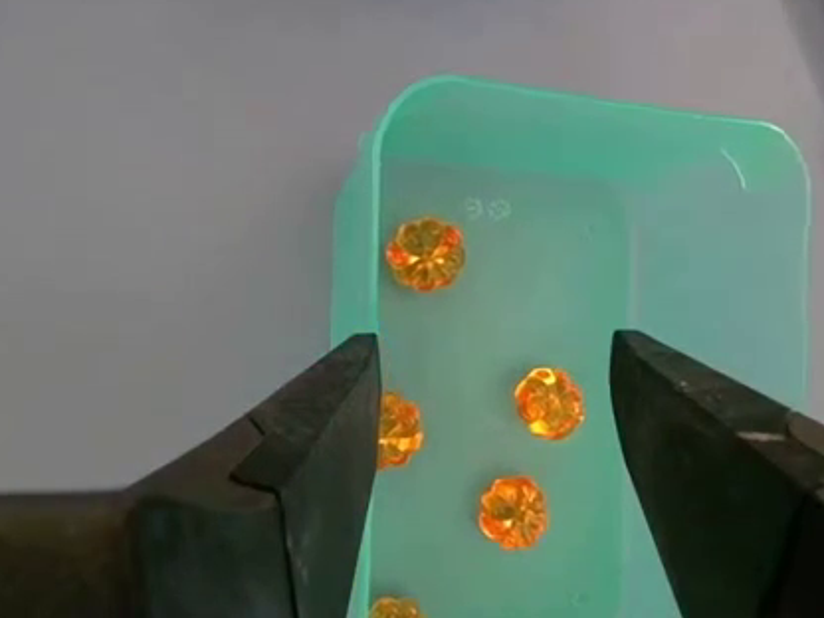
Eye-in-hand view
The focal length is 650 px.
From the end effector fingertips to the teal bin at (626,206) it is 13.8 cm.
